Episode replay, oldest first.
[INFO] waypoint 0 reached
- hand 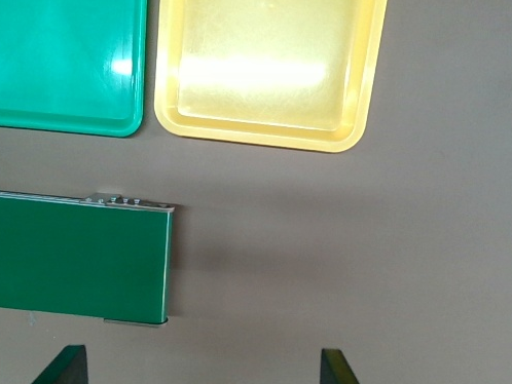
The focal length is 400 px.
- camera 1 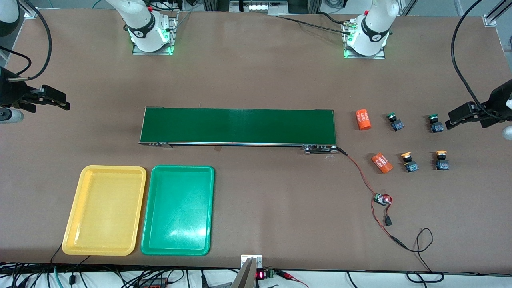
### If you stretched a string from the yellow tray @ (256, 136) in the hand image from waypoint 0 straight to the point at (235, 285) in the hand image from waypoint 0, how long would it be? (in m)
0.217 m

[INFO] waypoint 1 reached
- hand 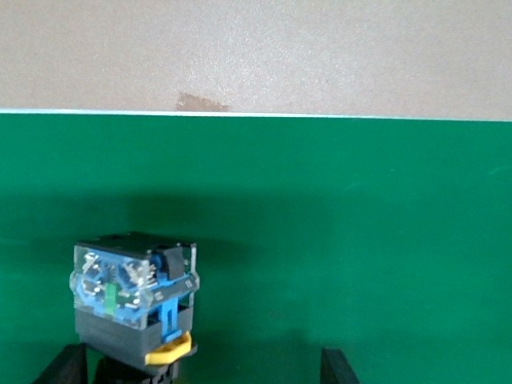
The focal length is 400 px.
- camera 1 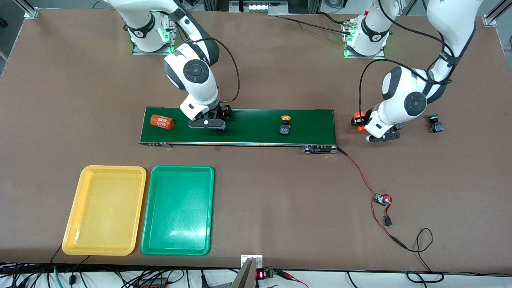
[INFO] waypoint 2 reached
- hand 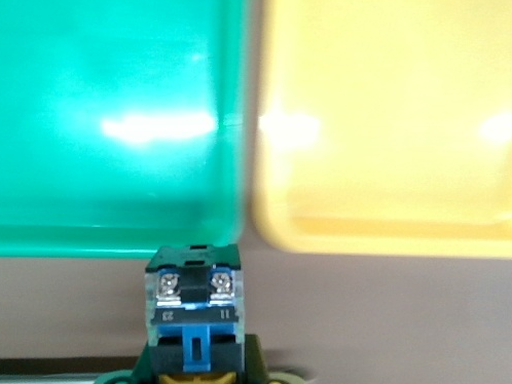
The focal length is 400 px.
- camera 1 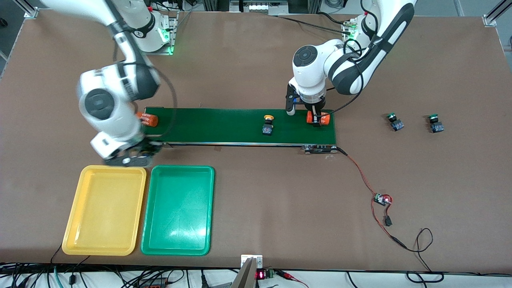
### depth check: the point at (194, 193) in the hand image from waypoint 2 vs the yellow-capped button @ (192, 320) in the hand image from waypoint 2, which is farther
the point at (194, 193) in the hand image from waypoint 2

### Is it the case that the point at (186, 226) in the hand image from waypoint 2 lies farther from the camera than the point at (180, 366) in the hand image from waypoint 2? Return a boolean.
true

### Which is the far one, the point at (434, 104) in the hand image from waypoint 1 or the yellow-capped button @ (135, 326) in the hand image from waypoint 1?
the point at (434, 104) in the hand image from waypoint 1

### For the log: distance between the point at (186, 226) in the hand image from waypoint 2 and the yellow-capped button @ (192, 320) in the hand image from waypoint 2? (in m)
0.216 m

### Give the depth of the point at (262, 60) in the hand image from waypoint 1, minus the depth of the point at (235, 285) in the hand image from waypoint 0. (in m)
-0.351 m

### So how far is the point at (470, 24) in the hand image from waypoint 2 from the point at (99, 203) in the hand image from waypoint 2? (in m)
0.344 m

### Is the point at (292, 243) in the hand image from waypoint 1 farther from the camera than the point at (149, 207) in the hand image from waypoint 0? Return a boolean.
false

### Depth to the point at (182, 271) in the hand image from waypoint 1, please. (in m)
0.131 m

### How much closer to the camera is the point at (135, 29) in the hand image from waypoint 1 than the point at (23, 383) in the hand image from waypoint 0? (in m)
0.380 m

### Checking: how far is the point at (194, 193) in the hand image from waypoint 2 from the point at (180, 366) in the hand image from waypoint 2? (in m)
0.219 m

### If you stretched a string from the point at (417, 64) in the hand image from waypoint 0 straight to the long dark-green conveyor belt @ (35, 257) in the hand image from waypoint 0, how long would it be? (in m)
0.543 m

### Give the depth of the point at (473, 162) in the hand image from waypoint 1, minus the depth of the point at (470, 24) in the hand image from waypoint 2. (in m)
-0.191 m

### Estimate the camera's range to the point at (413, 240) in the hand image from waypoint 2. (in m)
0.335 m

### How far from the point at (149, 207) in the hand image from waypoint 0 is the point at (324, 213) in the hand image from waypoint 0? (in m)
0.236 m

